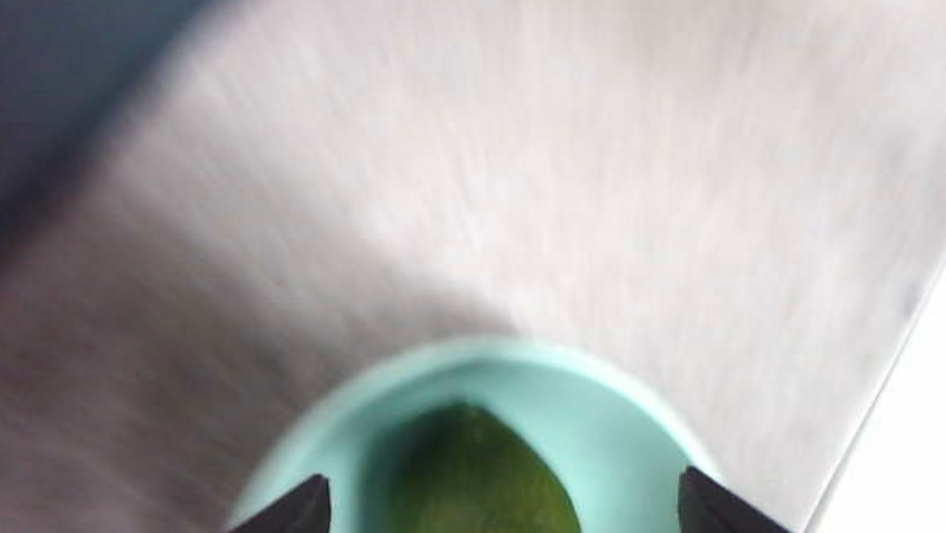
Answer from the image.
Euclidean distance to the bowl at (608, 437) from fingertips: 0.07 m
